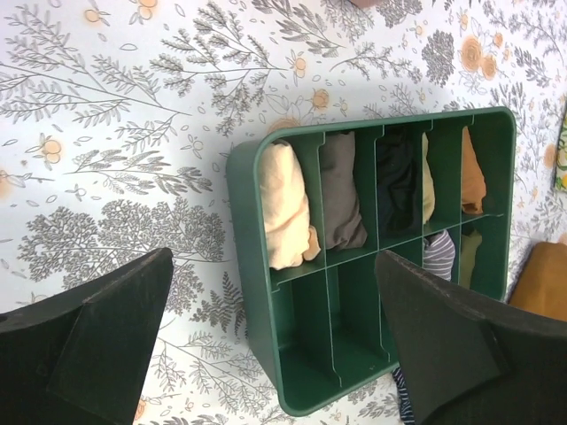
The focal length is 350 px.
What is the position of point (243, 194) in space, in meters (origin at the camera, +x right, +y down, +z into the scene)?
(-0.025, -0.016, 0.263)

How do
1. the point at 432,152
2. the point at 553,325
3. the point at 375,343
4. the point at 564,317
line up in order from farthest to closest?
the point at 564,317, the point at 432,152, the point at 375,343, the point at 553,325

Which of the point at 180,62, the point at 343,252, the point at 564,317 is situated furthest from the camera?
the point at 564,317

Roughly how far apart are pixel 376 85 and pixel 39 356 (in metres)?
0.380

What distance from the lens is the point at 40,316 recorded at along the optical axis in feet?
0.249

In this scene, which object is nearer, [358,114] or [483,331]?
[483,331]

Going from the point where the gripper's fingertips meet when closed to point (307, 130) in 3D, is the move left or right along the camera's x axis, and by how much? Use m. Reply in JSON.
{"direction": "right", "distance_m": 0.023}

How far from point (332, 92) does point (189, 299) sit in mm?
244

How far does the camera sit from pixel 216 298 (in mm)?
327

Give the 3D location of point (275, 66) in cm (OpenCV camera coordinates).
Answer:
(-0.1, -13.5, 31.5)

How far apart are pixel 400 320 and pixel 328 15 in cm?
31.2

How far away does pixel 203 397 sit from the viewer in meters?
0.338

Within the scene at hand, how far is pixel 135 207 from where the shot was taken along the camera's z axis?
11.01 inches

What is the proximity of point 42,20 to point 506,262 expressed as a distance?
0.492 m

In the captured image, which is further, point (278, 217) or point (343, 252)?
point (343, 252)

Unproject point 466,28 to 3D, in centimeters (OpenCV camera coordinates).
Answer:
(23.4, -23.0, 42.2)

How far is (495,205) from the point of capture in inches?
15.30

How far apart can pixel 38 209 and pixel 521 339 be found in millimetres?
288

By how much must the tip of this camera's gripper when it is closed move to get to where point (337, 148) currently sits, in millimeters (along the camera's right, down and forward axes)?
(53, -75, 144)

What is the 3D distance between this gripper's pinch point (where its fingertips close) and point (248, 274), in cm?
15.2

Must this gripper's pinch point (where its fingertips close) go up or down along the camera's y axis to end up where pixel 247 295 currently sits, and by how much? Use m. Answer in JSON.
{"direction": "down", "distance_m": 0.054}

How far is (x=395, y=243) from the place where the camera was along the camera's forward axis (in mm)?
330

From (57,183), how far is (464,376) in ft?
0.899

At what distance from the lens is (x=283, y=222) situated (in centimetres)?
27.8

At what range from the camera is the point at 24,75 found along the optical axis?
23.3cm

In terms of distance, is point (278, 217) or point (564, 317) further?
point (564, 317)

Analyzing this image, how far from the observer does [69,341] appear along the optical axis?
0.253 feet
